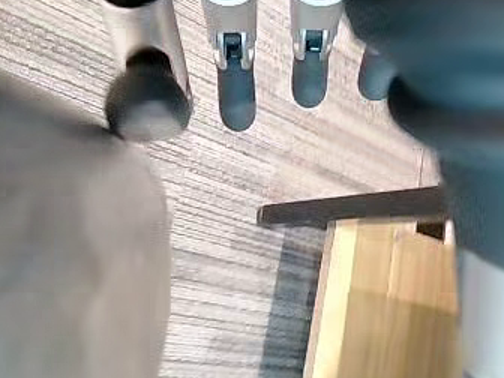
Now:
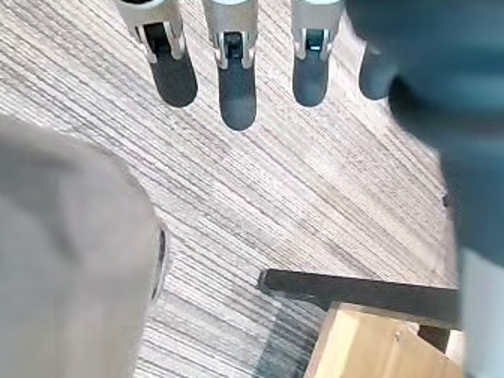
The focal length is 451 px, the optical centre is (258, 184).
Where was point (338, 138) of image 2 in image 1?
hidden
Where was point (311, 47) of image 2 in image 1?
on the gripper
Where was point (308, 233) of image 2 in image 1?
[294, 163]
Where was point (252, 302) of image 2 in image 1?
[256, 239]
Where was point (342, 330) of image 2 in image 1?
[343, 245]
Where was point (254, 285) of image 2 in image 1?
[254, 224]
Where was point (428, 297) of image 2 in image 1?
[412, 199]
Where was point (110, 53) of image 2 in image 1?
[54, 31]
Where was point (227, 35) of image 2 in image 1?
on the gripper
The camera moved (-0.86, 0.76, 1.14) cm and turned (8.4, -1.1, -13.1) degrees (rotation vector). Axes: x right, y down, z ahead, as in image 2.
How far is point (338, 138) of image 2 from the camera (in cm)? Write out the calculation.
Same point in image 1: hidden, so can't triangulate
Depth by eye ≈ 56.4 cm
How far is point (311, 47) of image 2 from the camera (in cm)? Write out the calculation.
Same point in image 1: it moves with the camera, so can't triangulate
Depth by eye ≈ 13.7 cm
